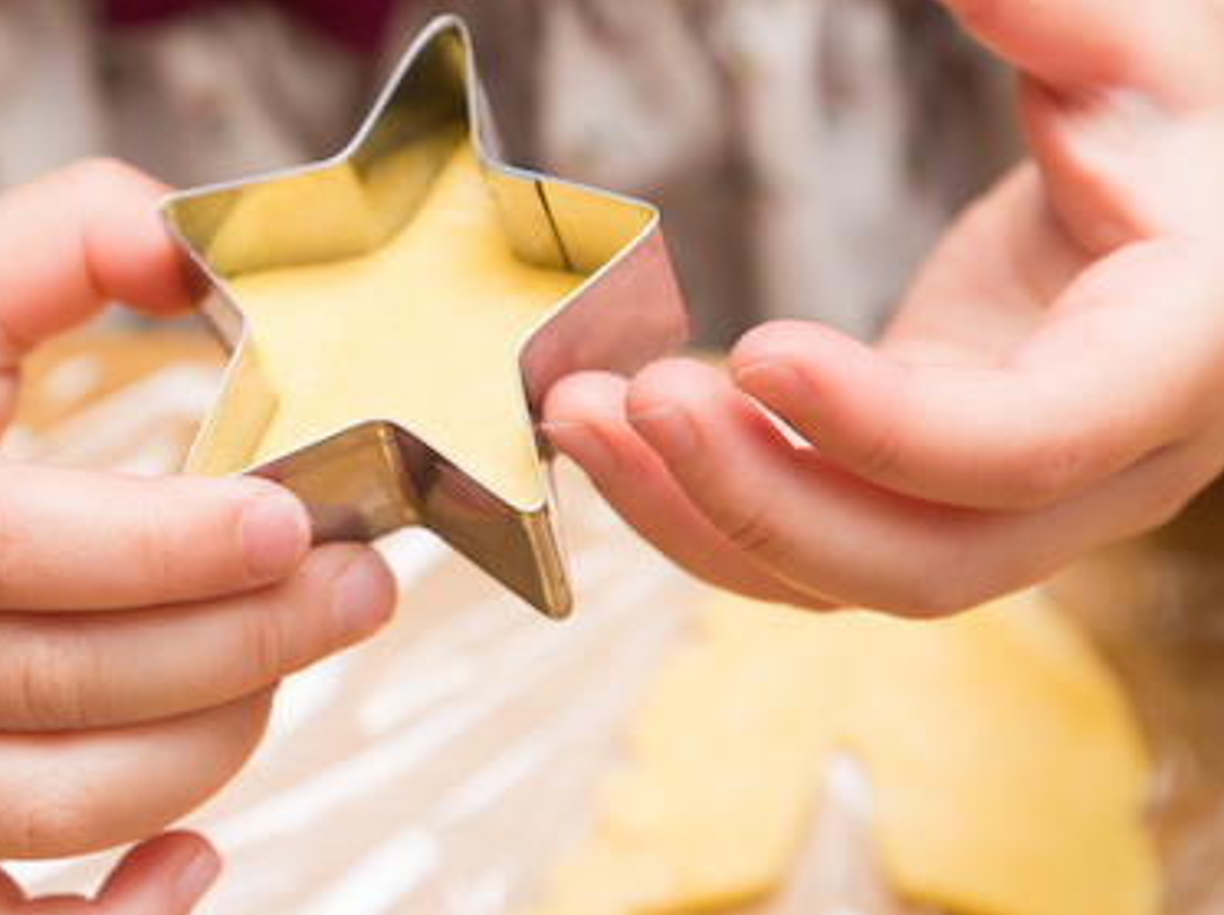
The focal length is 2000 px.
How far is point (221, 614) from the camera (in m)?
0.160
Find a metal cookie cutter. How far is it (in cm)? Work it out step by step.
Pixel: (375, 214)
Edges: (395, 70), (500, 582)
Span in pixels = √((500 - 395)² + (582 - 70)²) = 523 px
Actual span ≈ 4.0 cm
Distance = focal length × actual span / span in pixels = 2000 × 4.0 / 523 = 15.3 cm
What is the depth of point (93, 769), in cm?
16.6
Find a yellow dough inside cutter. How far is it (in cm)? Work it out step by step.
Pixel: (411, 336)
Edges: (260, 355), (575, 286)
Span in pixels = √((575 - 260)² + (355 - 286)²) = 322 px
Actual span ≈ 2.6 cm
Distance = focal length × actual span / span in pixels = 2000 × 2.6 / 322 = 16.1 cm
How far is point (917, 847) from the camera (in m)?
0.214
